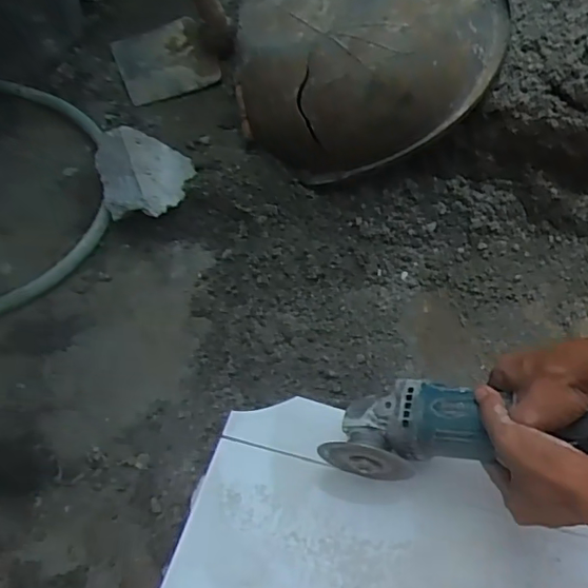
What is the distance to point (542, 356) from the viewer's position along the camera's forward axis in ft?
1.537

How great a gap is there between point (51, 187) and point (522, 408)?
28.10 inches

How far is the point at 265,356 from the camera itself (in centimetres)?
71.4

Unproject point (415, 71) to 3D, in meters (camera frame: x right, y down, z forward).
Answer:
(0.147, -0.270, 0.711)

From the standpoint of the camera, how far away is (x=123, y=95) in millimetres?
978

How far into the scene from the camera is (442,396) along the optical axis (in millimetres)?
515

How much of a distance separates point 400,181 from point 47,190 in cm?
51.0

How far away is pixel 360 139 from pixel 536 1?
0.915 ft

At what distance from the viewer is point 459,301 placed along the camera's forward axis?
0.793 metres

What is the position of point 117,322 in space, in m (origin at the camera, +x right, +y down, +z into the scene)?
(-0.230, 0.038, 0.765)

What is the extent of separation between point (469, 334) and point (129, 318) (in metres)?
0.447

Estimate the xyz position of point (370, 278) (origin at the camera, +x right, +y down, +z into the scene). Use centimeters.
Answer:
(10.5, -2.1, 80.5)

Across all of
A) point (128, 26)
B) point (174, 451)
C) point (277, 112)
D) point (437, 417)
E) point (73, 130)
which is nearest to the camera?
point (437, 417)

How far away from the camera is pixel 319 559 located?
537 mm

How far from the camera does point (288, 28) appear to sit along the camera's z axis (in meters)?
0.783

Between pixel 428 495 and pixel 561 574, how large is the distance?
5.19 inches

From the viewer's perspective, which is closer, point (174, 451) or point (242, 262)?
point (174, 451)

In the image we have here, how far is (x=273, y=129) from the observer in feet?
2.622

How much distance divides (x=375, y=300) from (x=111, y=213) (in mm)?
384

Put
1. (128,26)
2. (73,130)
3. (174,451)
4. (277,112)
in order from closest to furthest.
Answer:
(174,451) → (277,112) → (73,130) → (128,26)

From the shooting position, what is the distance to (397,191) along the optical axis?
84.0 centimetres

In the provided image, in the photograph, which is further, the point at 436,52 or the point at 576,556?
the point at 436,52

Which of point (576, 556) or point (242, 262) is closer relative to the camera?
point (576, 556)
